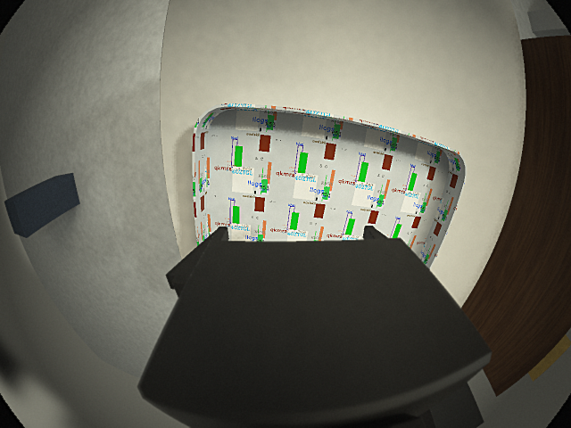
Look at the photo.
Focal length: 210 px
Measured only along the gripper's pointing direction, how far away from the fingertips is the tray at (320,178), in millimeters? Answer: about 79 mm
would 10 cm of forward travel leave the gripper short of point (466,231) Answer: no
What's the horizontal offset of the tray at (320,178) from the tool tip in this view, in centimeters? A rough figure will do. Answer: right 3 cm
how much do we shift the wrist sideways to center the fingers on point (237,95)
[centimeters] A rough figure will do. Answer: left 5 cm
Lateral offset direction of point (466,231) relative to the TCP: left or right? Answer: right
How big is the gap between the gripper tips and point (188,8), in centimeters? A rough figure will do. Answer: about 25 cm
